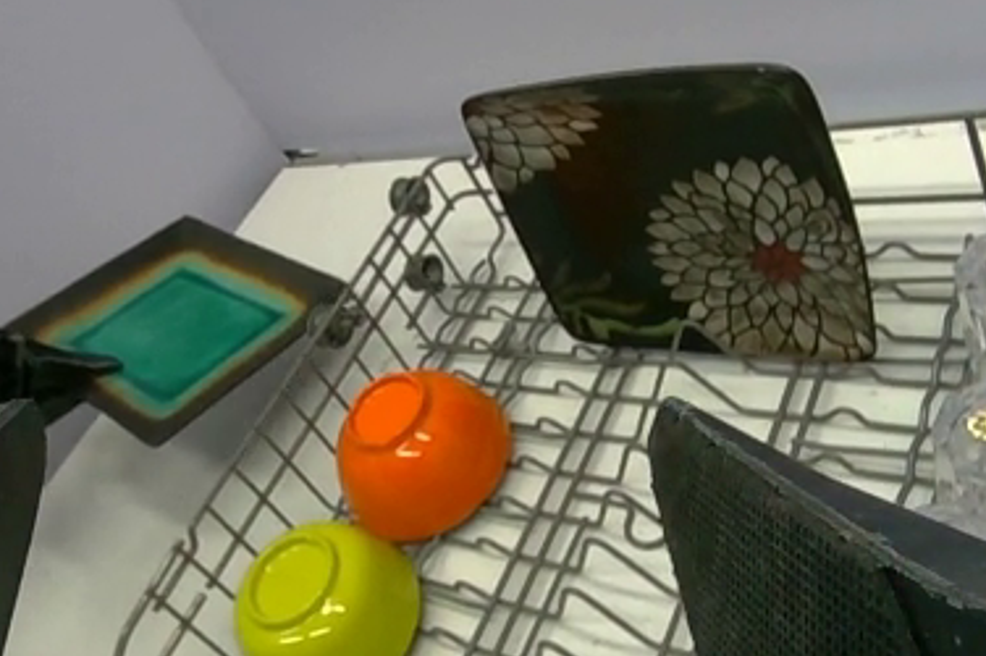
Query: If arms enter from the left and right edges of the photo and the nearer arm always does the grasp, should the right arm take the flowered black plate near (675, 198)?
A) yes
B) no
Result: A
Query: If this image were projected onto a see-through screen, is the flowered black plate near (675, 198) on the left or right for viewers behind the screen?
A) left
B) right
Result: A
